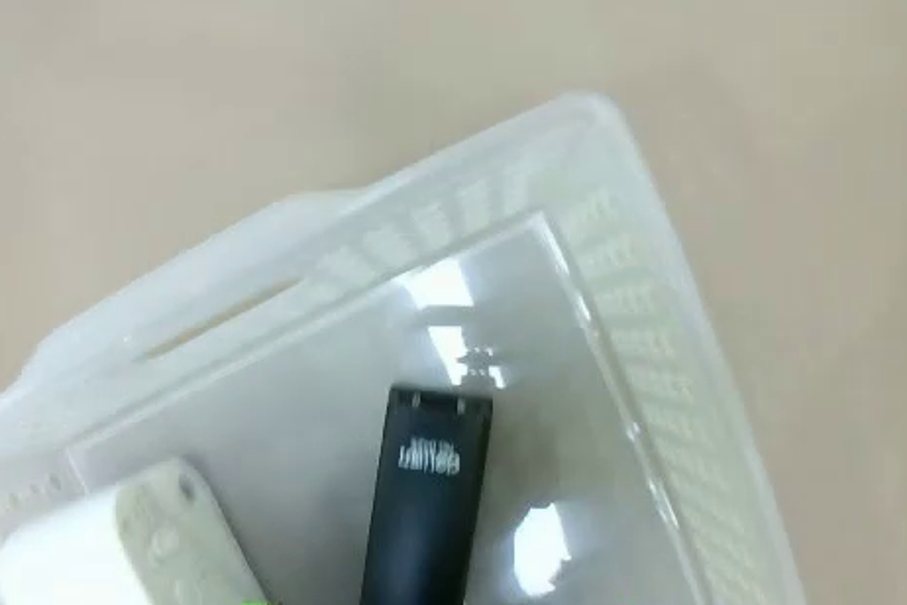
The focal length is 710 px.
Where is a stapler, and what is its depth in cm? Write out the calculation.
Pixel: (419, 578)
Edge pixels: (363, 577), (465, 592)
Span in pixels = √((465 − 363)² + (592 − 577)²) = 103 px
Real span ≈ 2.9 cm
Distance = focal length × real span / span in pixels = 710 × 2.9 / 103 = 20.0 cm
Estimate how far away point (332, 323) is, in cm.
22.7
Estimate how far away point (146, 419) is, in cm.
23.5
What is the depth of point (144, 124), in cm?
22.2
